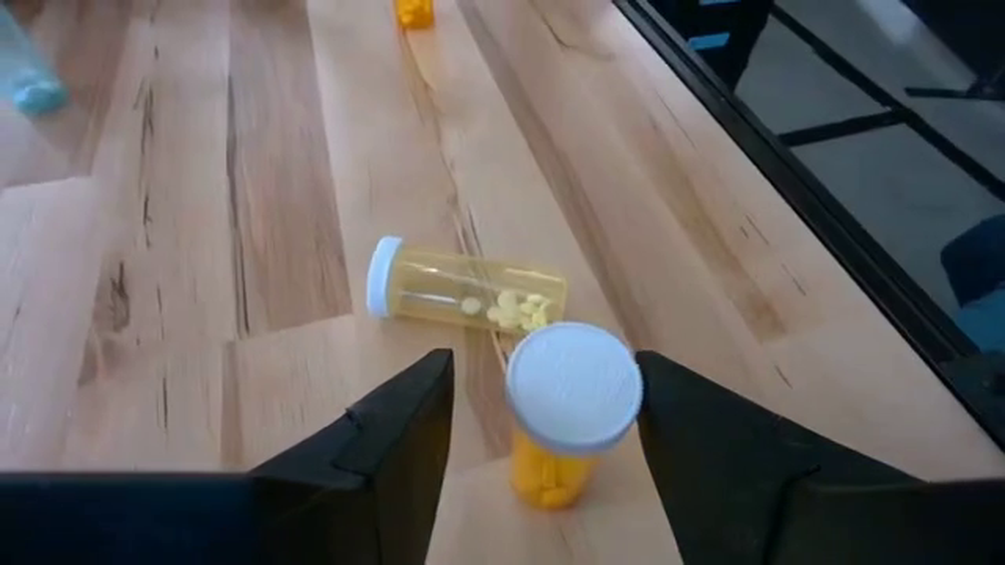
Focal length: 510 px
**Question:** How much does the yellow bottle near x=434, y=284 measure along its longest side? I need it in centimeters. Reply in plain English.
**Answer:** At its longest, the yellow bottle near x=434, y=284 measures roughly 6.7 centimetres.

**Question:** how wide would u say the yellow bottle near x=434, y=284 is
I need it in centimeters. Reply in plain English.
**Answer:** The breadth of the yellow bottle near x=434, y=284 is about 2.4 centimetres.

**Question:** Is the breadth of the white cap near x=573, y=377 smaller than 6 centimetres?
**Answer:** Yep

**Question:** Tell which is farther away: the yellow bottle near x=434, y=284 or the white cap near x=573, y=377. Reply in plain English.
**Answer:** Of the yellow bottle near x=434, y=284 and the white cap near x=573, y=377, the one sitting further away is the yellow bottle.

